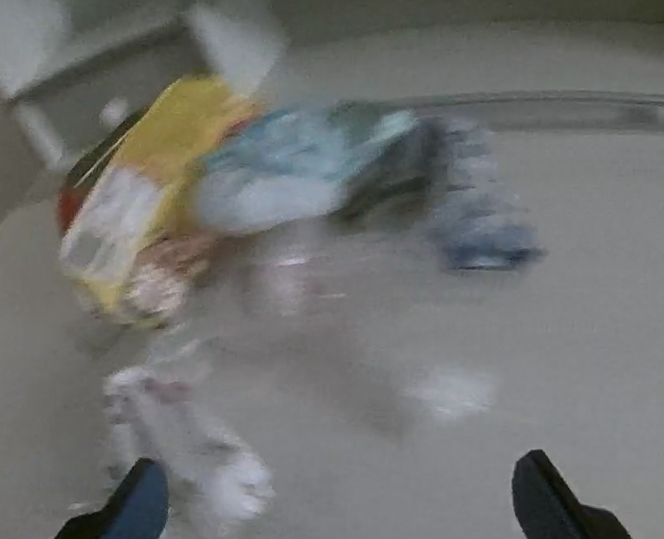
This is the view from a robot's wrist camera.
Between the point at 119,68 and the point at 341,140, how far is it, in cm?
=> ~29.8 centimetres
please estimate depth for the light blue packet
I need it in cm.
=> ~22.4 centimetres
